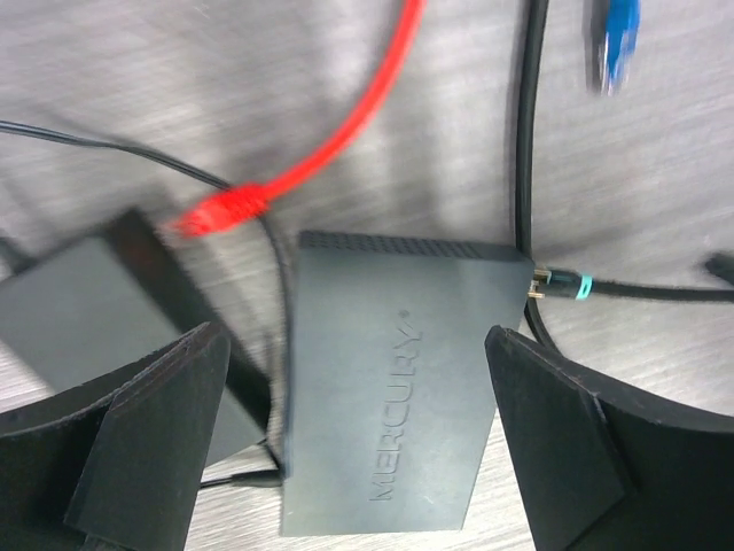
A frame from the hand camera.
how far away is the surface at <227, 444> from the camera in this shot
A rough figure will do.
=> 7 inches
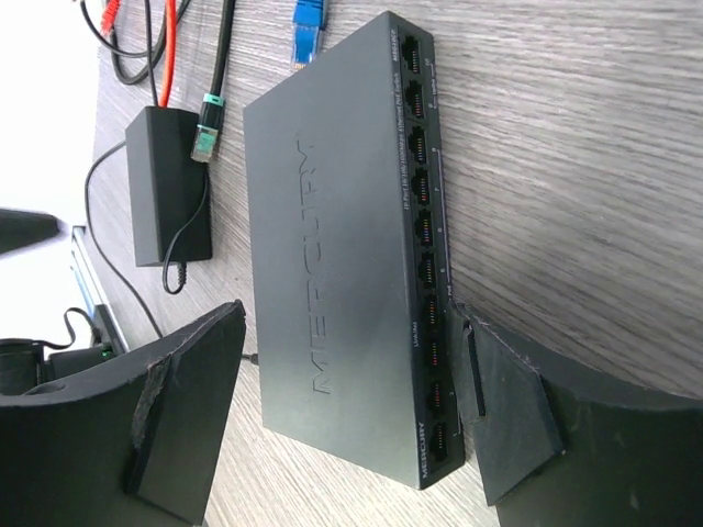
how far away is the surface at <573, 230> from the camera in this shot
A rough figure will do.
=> 5 inches
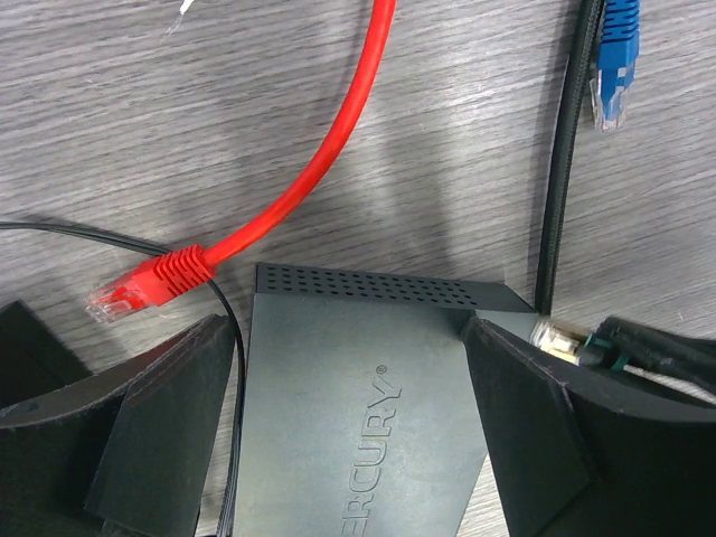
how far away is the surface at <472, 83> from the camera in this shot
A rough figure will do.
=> 6 inches
